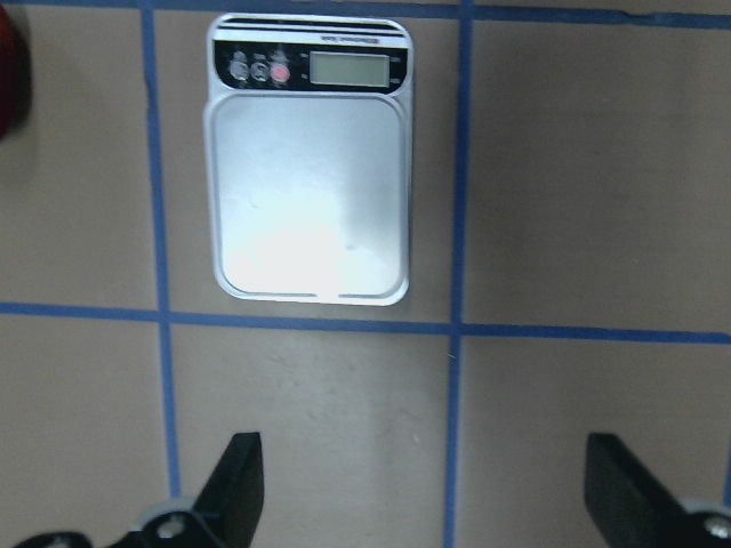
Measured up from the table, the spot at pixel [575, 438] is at 0 cm.
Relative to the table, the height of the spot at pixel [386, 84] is 2 cm.
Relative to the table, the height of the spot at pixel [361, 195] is 2 cm.
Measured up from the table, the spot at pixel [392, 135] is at 2 cm.
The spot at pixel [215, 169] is 2 cm above the table.
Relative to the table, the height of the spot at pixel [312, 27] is 2 cm.
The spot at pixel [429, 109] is 0 cm above the table.
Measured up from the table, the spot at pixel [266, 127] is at 2 cm.
